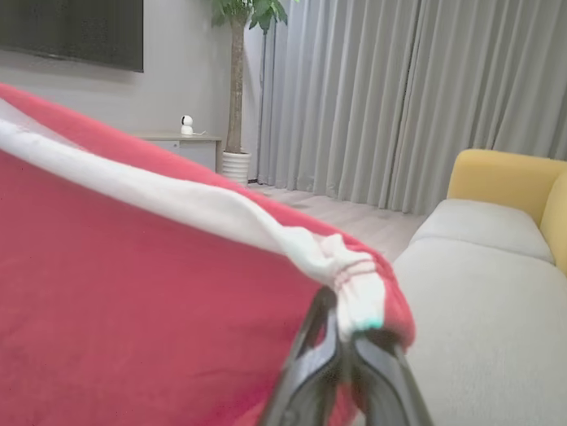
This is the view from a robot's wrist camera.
From this vantage point, how far off is the surface at (438, 307)? Use metres.
0.82
Camera-to-surface at (128, 23) range? Use metres.
2.70
Estimate the distance between the camera and the surface at (556, 192). Use metres.
2.02
Estimate depth: the surface at (315, 43). Use metres.
3.88
What's the camera depth reading for the surface at (280, 15)? Use metres.
3.18
